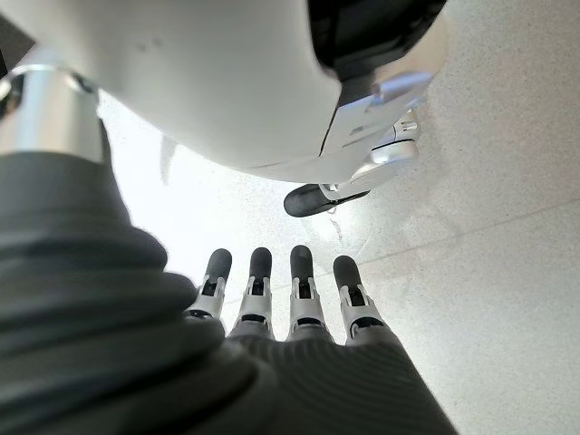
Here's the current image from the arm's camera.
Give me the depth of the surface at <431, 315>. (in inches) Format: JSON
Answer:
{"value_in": 24.1}
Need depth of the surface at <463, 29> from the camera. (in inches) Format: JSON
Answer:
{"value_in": 22.7}
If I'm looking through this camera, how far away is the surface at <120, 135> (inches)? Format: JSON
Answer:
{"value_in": 26.1}
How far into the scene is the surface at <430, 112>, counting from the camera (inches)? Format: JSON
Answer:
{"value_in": 23.2}
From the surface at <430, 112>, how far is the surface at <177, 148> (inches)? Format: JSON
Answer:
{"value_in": 21.4}
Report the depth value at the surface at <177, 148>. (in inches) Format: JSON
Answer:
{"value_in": 25.7}
